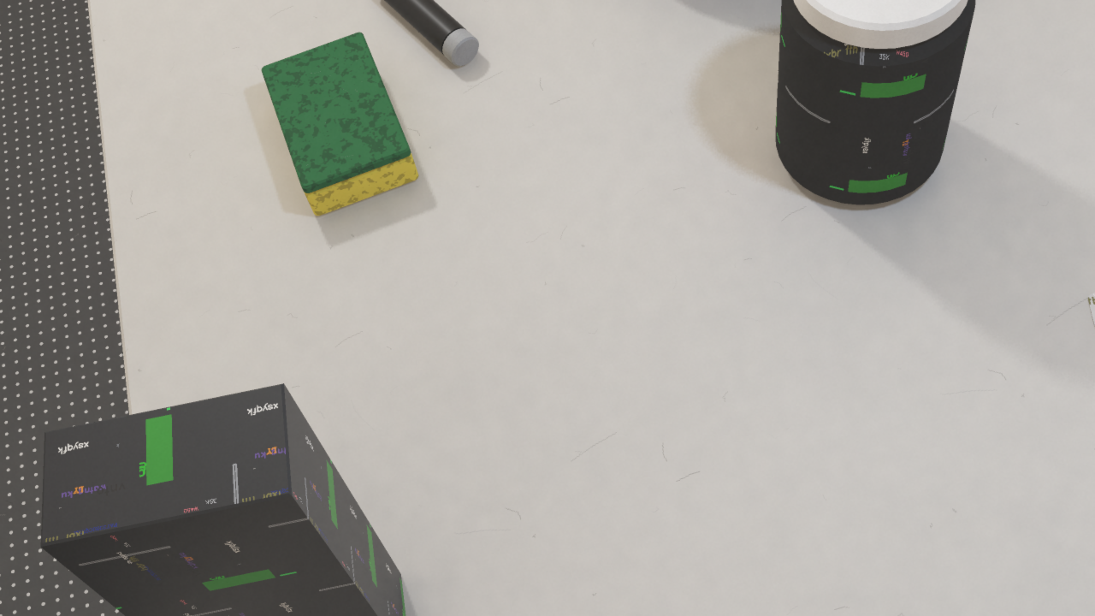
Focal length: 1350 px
greater camera distance (pixel (103, 286), pixel (271, 569)) = Pixel (103, 286).
pixel (863, 32) camera range = 551 mm.
the sponge at (339, 124) observed depth = 684 mm.
closer one (pixel (347, 92), the box at (213, 514)) = The box at (213, 514).
pixel (251, 594) compared to pixel (677, 63), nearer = Pixel (251, 594).
depth to pixel (82, 201) = 1642 mm.
